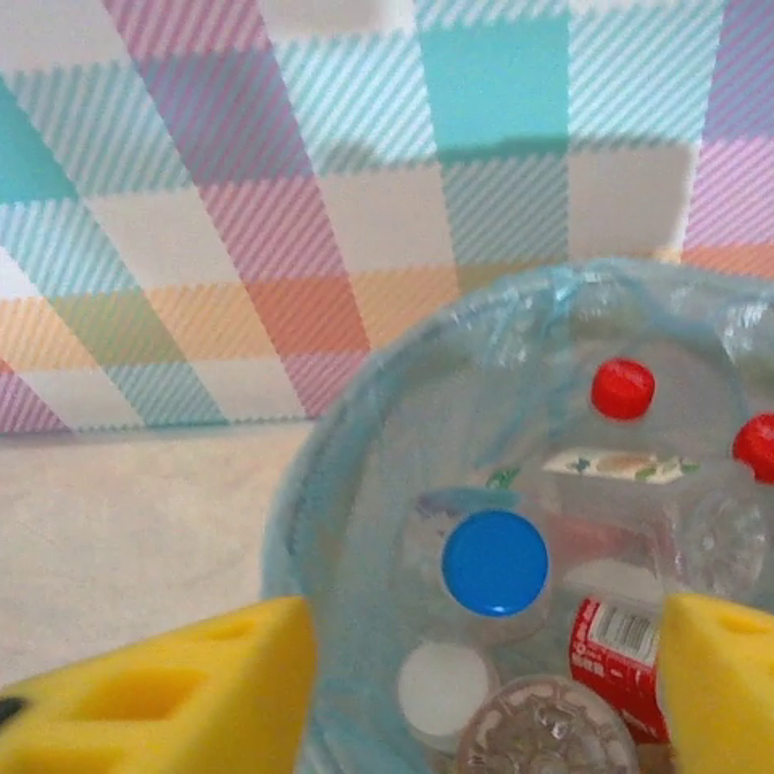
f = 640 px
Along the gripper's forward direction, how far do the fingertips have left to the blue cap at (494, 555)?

8.2 cm.

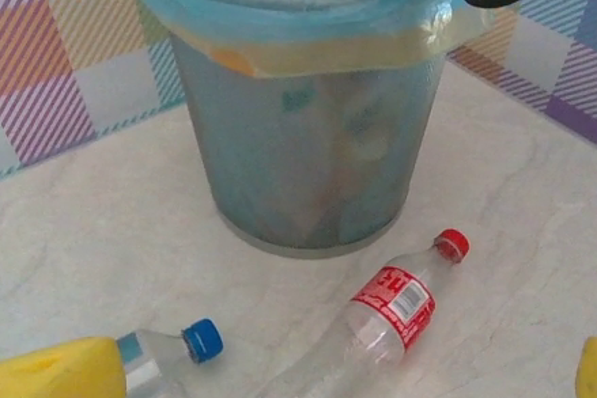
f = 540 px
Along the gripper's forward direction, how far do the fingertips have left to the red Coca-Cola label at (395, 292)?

26.8 cm.

